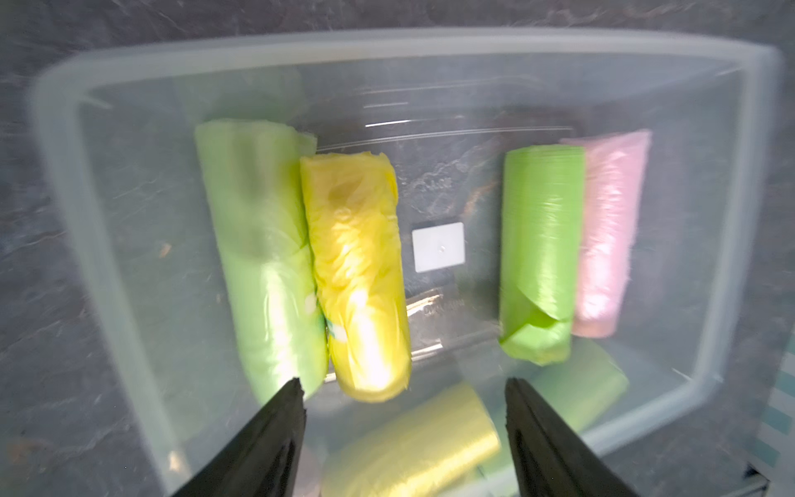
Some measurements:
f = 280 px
Query: If the camera were centred on the pink roll @ column 610, row 227 and should pan to centre the pale green roll @ column 258, row 240, which pan direction would be an error, right or left?
Result: Right.
Query: In a mirrored copy of the camera image, which side of the pale green roll @ column 258, row 240 would the pink roll @ column 610, row 227 appear on: right or left?
Result: Left.
